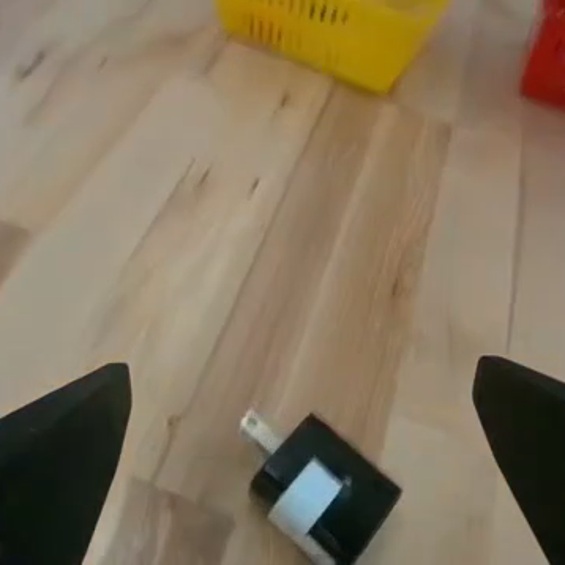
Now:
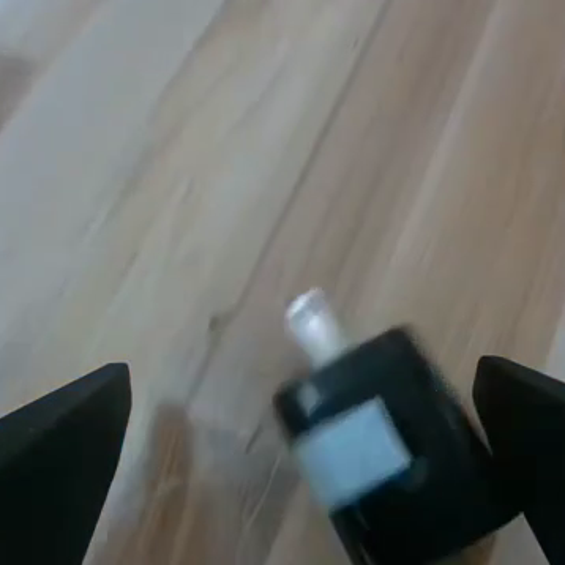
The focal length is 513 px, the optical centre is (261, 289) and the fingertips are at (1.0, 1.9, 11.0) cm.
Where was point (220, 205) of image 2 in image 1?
[173, 339]
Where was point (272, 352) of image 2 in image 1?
[212, 441]
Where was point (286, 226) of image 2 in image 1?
[219, 353]
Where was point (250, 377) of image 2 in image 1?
[195, 460]
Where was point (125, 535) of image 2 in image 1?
out of view
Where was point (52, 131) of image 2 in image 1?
[46, 282]
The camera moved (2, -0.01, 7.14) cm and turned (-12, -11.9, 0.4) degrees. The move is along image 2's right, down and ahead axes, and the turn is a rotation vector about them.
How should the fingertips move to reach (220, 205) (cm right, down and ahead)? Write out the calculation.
Same point in image 1: (173, 339)
Lens distortion: small
With the camera's turn undone = (173, 339) rotated by (12, 11.9, -0.4) degrees = (281, 231)
Parallax in x = 281 - 220 = 61 px
Pixels from centre = 281 - 261 = 20 px
Depth = (focal length · move right - pixels from centre · move ahead) / parallax = (513 · 2 - 20 · 7.14) / 61 = (1026 - 142.8) / 61 = 883.2 / 61 = 14.5 cm
Right of the camera = (x - centre x) · depth / focal length = (220 - 261) · 14.5 / 513 = -1.2 cm
Down from the camera = (y - centre y) · depth / focal length = (205 - 289) · 14.5 / 513 = -2.4 cm
Offset = (right, down, depth) - fingertips = (-1.2, -2.4, 14.5) - (1.0, 1.9, 11.0) = (-2.2, -4.3, 3.5) cm
Would the fingertips close on that exact spot? no
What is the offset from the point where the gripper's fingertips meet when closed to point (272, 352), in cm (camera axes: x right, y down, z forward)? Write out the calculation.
Same point in image 1: (212, 441)
Lens distortion: small
With the camera's turn undone = (212, 441) rotated by (12, 11.9, -0.4) degrees = (320, 329)
Parallax in x = 320 - 272 = 48 px
Pixels from centre = 320 - 261 = 59 px
Depth = (focal length · move right - pixels from centre · move ahead) / parallax = (513 · 2 - 59 · 7.14) / 48 = (1026 - 421.26) / 48 = 604.74 / 48 = 12.6 cm
Right of the camera = (x - centre x) · depth / focal length = (272 - 261) · 12.6 / 513 = 0.3 cm
Down from the camera = (y - centre y) · depth / focal length = (352 - 289) · 12.6 / 513 = 1.5 cm
Offset = (right, down, depth) - fingertips = (0.3, 1.5, 12.6) - (1.0, 1.9, 11.0) = (-0.7, -0.4, 1.6) cm
Would the fingertips close on that exact spot? no
